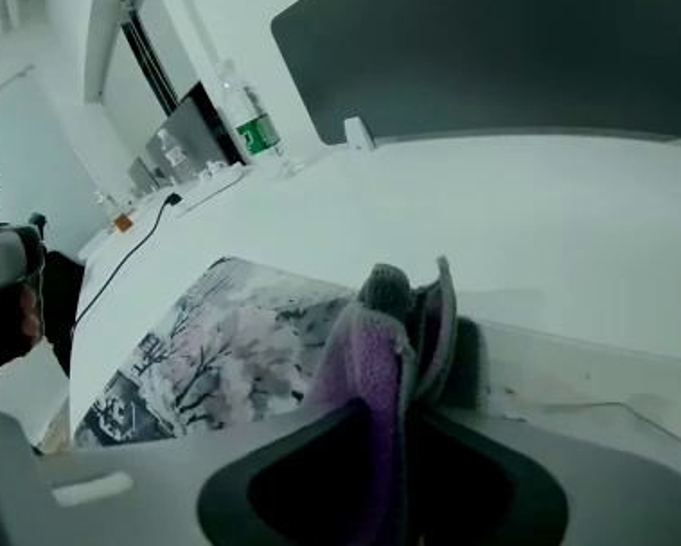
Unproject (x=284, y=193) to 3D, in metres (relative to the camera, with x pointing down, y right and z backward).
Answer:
(-0.128, -0.091, -0.431)

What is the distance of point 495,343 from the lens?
125 mm

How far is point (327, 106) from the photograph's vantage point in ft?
1.352

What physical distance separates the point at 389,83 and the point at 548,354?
0.373 m

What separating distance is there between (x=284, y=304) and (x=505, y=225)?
0.187m

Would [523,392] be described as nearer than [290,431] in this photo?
No

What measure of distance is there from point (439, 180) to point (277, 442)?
27.3 centimetres

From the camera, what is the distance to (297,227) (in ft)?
1.047

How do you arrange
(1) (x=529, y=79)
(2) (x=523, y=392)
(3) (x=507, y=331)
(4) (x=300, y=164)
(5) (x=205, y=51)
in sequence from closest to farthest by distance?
(2) (x=523, y=392) < (3) (x=507, y=331) < (1) (x=529, y=79) < (4) (x=300, y=164) < (5) (x=205, y=51)

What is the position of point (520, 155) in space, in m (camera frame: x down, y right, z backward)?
(-0.132, 0.193, -0.242)

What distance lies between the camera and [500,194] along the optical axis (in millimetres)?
208

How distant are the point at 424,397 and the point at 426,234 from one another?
14.4 centimetres

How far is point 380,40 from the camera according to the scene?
0.917 feet

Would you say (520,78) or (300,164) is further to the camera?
(300,164)

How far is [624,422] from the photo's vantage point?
2.66 inches

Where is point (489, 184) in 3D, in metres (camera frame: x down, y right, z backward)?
(-0.087, 0.140, -0.226)

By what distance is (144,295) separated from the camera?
1.298 feet

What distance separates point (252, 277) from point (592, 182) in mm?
338

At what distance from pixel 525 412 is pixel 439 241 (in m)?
0.136

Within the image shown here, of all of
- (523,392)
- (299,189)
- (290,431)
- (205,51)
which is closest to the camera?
(290,431)

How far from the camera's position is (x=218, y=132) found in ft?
2.443

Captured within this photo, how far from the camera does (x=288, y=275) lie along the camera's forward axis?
0.252m

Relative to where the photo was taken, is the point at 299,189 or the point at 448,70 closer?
the point at 448,70
